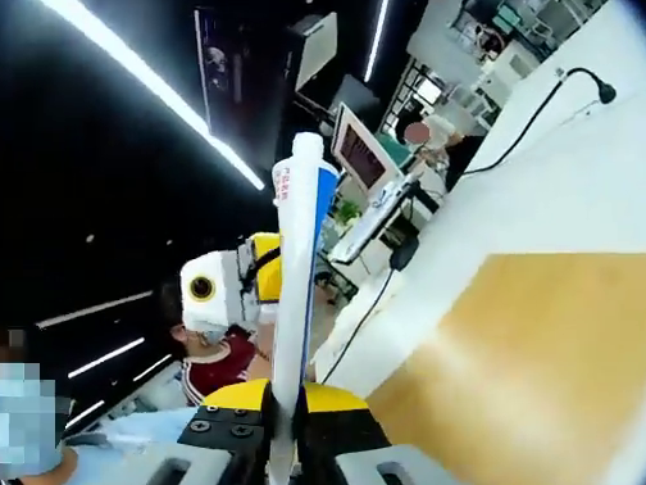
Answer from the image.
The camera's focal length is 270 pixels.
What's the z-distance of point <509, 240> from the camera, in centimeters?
Somewhere near 27.4cm.
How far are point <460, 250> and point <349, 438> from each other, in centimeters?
roughly 38.5cm
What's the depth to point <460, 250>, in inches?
The camera is 15.2in from point <460, 250>.
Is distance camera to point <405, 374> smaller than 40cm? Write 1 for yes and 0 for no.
1
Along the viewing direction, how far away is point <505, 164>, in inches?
Point <505, 164> sits about 17.0in away.
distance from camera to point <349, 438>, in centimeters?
About 6.4cm from the camera.
